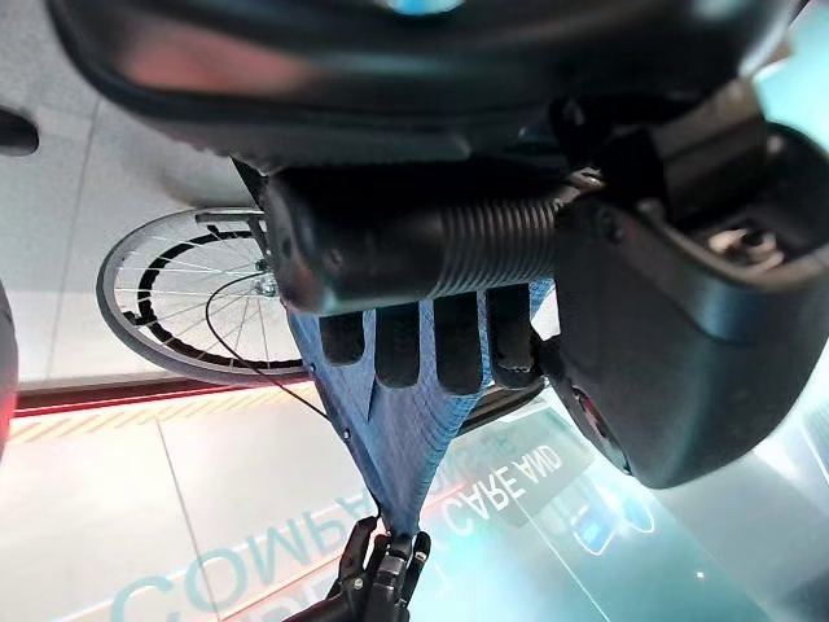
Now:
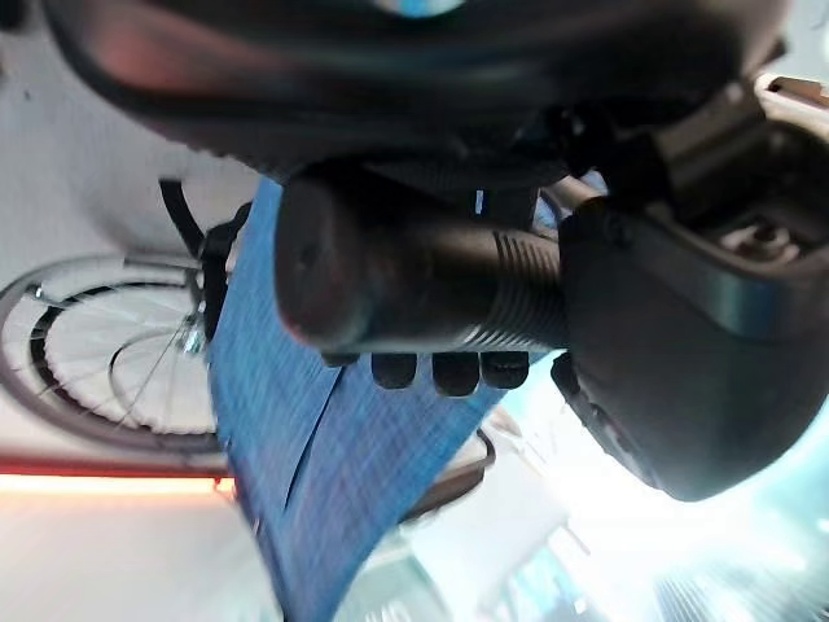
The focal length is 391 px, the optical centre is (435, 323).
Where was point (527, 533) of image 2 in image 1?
hidden
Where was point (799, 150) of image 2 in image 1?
on the gripper
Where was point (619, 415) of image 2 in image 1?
on the gripper
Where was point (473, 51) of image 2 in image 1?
on the gripper
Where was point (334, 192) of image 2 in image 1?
on the gripper
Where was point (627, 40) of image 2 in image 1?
on the gripper
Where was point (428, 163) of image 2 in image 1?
on the gripper
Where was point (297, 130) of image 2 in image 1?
on the gripper
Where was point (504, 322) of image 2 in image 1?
on the gripper
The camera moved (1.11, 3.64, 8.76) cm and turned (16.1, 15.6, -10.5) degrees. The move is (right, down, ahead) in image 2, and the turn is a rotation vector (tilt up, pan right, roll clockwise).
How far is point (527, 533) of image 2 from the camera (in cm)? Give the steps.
Match in image 1: hidden, so can't triangulate
Depth by eye ~ 143.7 cm
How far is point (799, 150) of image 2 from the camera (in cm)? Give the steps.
Match in image 1: it moves with the camera, so can't triangulate
Depth by eye ~ 4.8 cm
